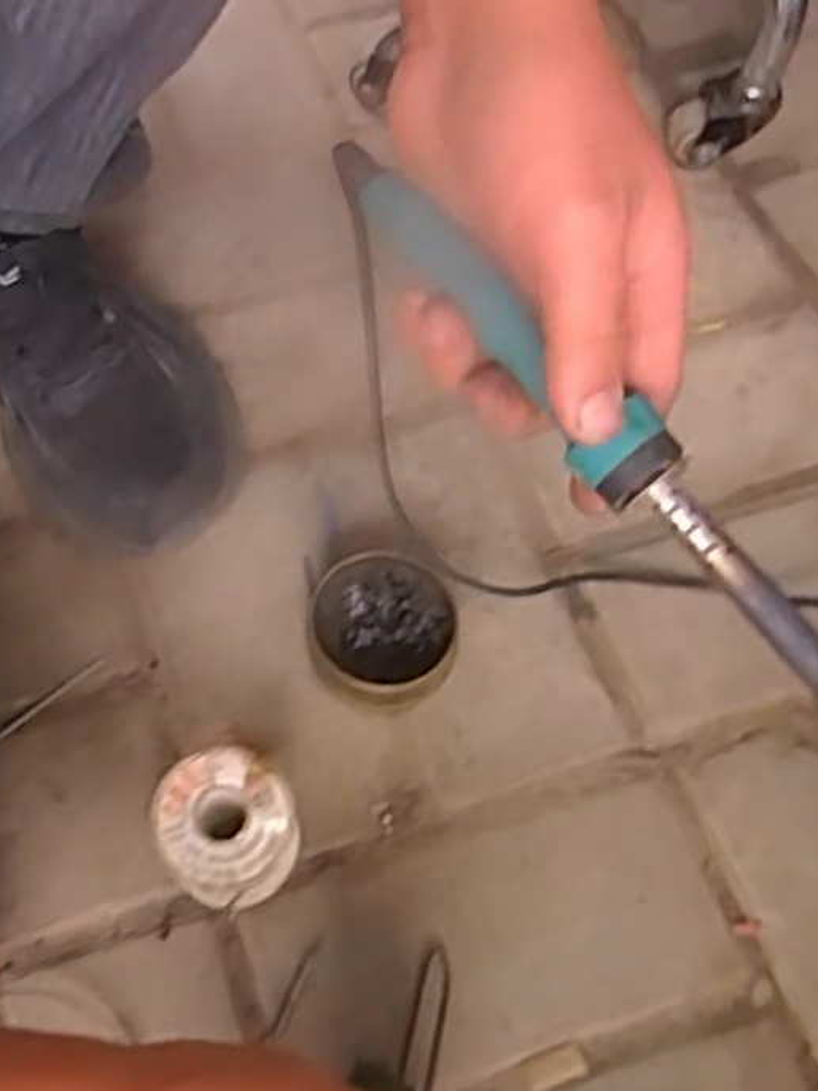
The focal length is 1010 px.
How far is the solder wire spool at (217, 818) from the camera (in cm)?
40.7
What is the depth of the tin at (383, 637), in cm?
45.3
